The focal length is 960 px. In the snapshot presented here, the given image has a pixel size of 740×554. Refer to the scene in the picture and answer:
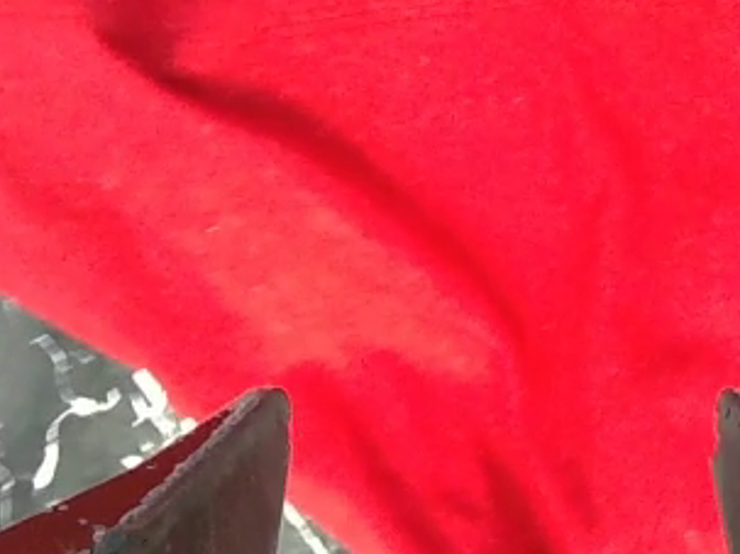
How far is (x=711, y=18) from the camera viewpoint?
0.251 metres

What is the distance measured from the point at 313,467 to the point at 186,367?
5.1 centimetres

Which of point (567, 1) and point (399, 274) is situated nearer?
point (567, 1)

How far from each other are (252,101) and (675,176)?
119 mm

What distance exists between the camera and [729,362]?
25.9 centimetres

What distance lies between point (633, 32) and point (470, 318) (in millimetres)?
94

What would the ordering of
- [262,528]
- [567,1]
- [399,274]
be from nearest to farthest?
[262,528]
[567,1]
[399,274]

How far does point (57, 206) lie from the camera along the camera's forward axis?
287 millimetres

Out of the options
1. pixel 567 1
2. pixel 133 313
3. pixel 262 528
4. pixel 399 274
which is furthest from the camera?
pixel 133 313

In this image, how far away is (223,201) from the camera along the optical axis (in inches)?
11.12

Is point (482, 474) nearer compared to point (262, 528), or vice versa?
point (262, 528)

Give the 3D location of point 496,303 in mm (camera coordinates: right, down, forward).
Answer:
(38, 8, 284)

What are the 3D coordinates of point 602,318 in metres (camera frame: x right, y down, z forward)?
(0.067, 0.012, 0.270)

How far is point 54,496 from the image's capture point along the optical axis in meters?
0.361

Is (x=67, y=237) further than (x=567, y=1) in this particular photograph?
Yes

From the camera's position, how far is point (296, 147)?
0.894ft

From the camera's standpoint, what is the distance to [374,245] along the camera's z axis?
0.279m

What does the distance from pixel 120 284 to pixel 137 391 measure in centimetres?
5.5

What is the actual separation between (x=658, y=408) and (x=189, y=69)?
15.9cm

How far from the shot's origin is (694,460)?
0.847 feet

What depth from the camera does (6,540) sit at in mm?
95

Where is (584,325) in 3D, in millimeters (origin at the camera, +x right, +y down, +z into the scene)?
(63, 14, 273)

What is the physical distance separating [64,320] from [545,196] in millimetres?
153
